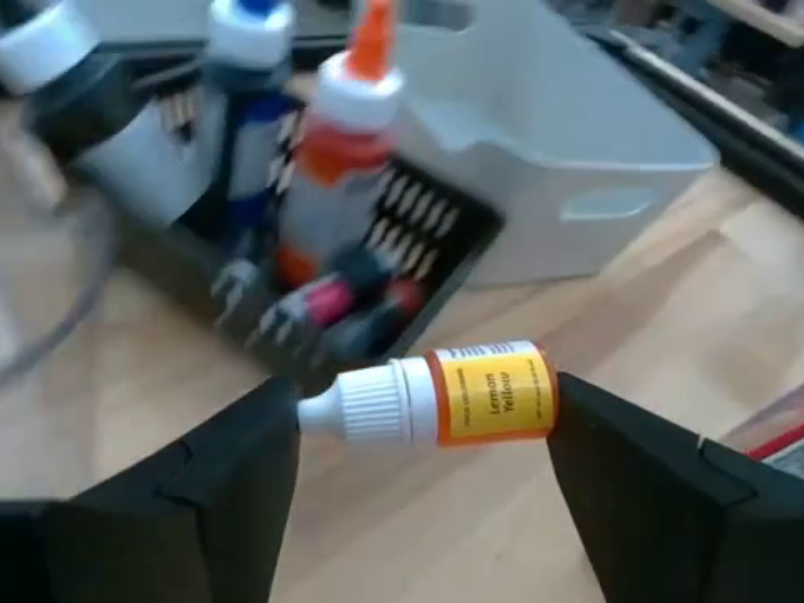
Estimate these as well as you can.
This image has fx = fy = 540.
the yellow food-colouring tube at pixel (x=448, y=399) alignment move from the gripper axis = 0.3 cm right; 0.7 cm up.
